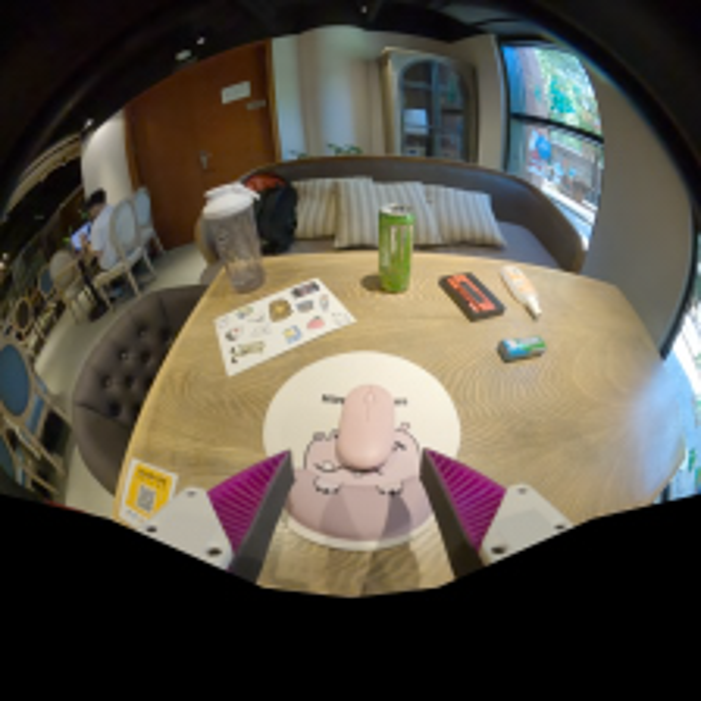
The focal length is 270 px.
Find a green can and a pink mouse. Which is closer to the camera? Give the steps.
Green can: pixel (395, 245), depth: about 40.8 cm
Pink mouse: pixel (367, 433), depth: about 28.9 cm
Comparison: 28.9 < 40.8
Closer to the camera: pink mouse
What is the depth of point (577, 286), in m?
0.498
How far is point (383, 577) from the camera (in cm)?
18.8
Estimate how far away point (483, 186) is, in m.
1.149
